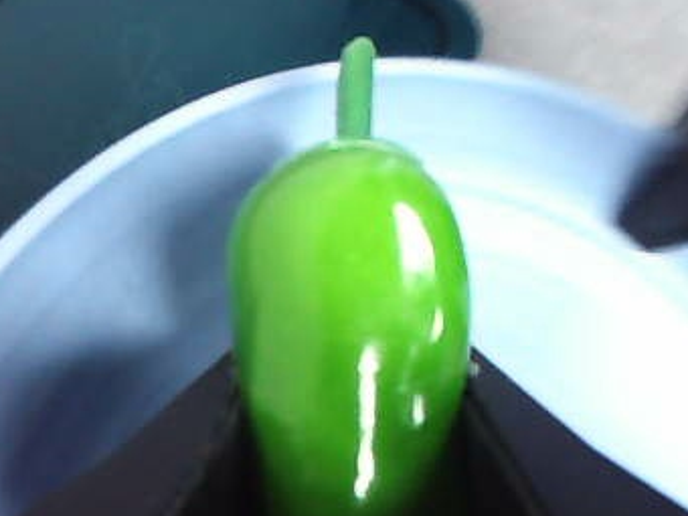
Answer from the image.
Q1. Estimate depth: the surface at (407,201).
A1. 4.6 in.

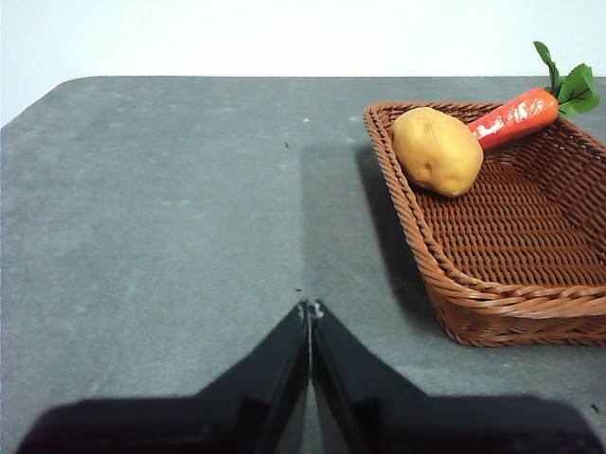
Q2. Estimate depth: the surface at (222,254).
A2. 12.8 in.

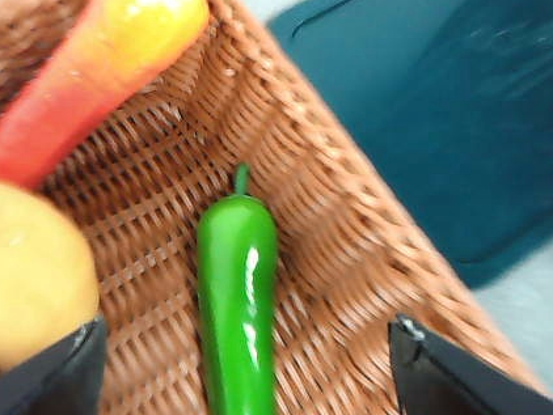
Q3. Estimate depth: the surface at (502,390).
A3. 3.8 in.

